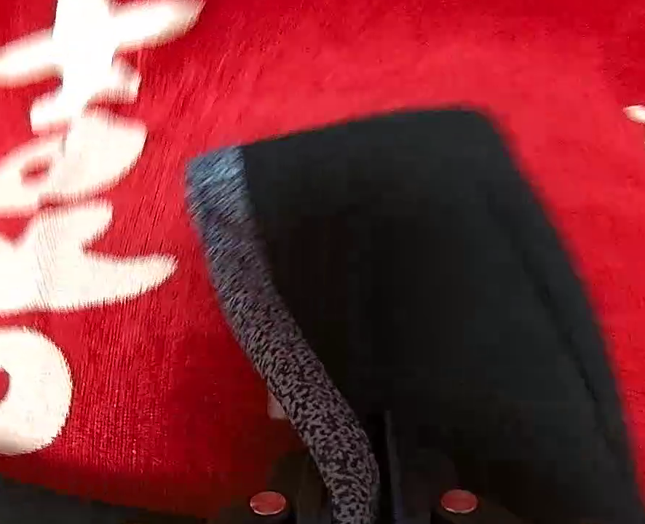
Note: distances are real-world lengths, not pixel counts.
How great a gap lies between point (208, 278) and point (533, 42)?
269mm

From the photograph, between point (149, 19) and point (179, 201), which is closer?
point (179, 201)

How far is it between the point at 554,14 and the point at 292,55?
0.196 m

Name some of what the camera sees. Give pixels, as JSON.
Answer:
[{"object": "band", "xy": [347, 501]}]

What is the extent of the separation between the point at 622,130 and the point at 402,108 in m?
0.144

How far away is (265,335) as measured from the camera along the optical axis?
0.117 m

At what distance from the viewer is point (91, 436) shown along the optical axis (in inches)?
5.55

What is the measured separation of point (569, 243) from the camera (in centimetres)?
17.0

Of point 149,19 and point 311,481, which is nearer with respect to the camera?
point 311,481

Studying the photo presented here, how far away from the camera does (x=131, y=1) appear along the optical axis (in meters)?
0.244

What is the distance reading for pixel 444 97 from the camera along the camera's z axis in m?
0.228

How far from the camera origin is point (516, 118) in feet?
0.717

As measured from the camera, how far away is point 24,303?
0.177 meters

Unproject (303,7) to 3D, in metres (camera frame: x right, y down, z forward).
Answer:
(-0.016, -0.167, 0.260)

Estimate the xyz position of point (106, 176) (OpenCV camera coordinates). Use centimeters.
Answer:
(-11.4, -4.7, 21.6)

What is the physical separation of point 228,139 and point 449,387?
0.524 ft

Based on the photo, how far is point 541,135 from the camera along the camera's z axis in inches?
8.32
